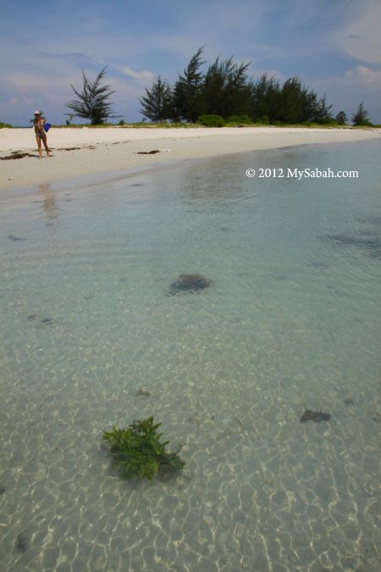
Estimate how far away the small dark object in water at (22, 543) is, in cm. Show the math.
Opposite edges: (22, 533), (22, 552)
Actual span: about 11.4 cm
Span in the image = 552 - 533 = 19 px
Focal length: about 360 px
Distance from the camera = focal length * actual span / span in the image = 360 * 11.4 / 19 = 216.0 cm
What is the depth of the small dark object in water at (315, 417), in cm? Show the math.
Opposite edges: (300, 417), (331, 416)
Actual span: about 25.2 cm
Span in the image = sqrt((331 - 300)^2 + (417 - 416)^2) = 31 px
Distance from the camera = focal length * actual span / span in the image = 360 * 25.2 / 31 = 292.6 cm
